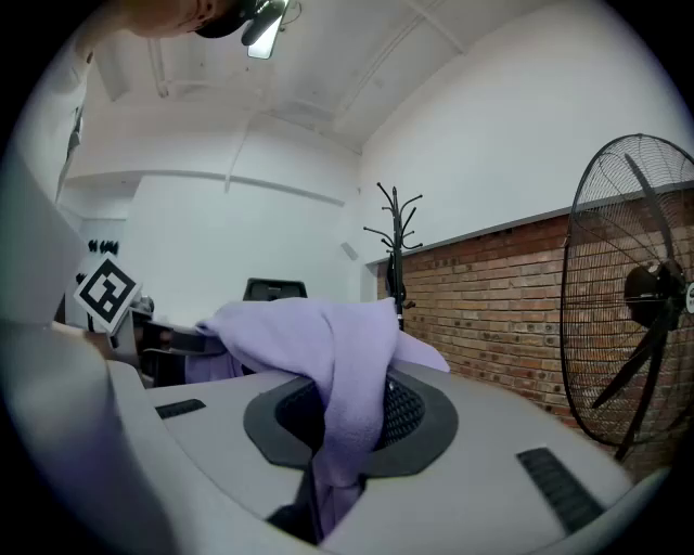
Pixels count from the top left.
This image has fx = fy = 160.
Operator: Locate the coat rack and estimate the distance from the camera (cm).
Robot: (396, 255), 86.2 centimetres
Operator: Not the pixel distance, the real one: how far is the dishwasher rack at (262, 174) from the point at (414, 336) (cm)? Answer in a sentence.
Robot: The camera can't see the dishwasher rack from here.
